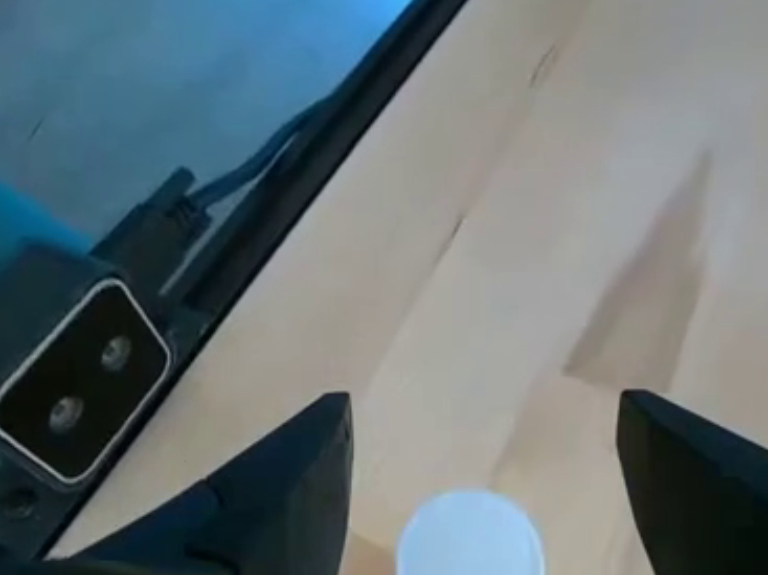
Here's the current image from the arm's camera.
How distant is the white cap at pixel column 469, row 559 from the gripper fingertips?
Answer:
0.028 m
